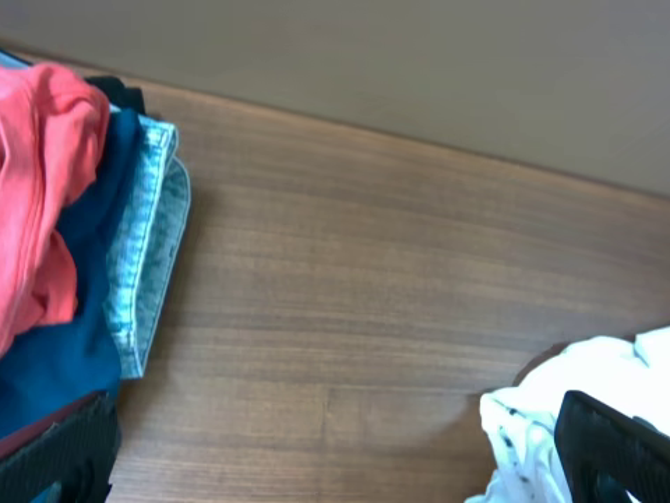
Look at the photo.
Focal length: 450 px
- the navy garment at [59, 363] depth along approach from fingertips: 14 centimeters
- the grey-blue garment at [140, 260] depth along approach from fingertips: 21 centimeters
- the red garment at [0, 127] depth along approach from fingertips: 17 centimeters
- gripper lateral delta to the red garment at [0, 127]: 18 centimeters left
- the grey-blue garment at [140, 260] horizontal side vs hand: left
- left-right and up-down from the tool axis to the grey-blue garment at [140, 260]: 14 centimeters left, 7 centimeters down
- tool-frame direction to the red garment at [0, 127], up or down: up
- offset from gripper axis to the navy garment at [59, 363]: 17 centimeters left, 11 centimeters down
